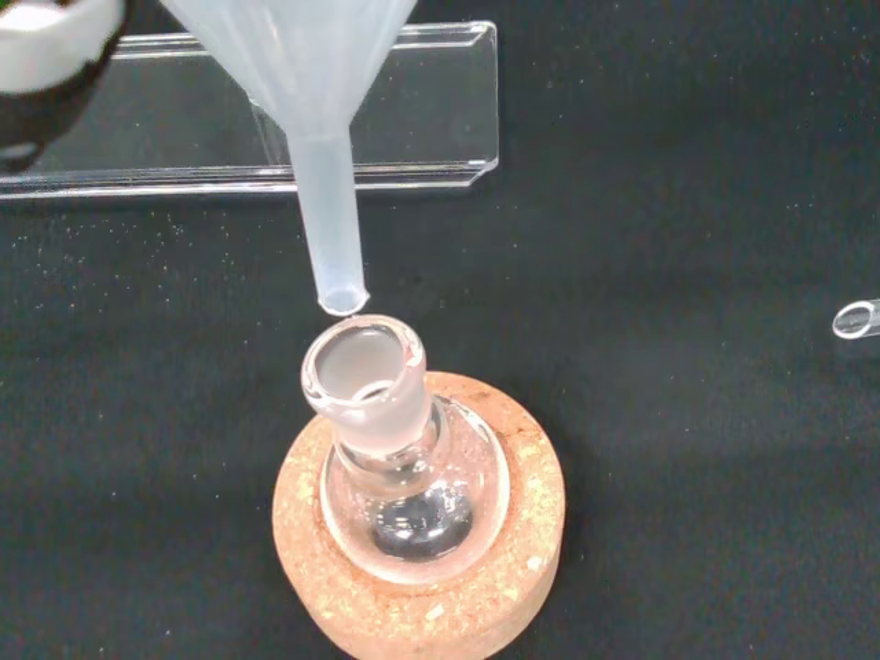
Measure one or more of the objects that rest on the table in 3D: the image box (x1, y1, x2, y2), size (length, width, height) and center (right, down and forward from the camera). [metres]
- clear glass tube: [301, 315, 510, 584]; [0.047, 0.036, 0.092]; [-0.007, 0.038, 0.207] m

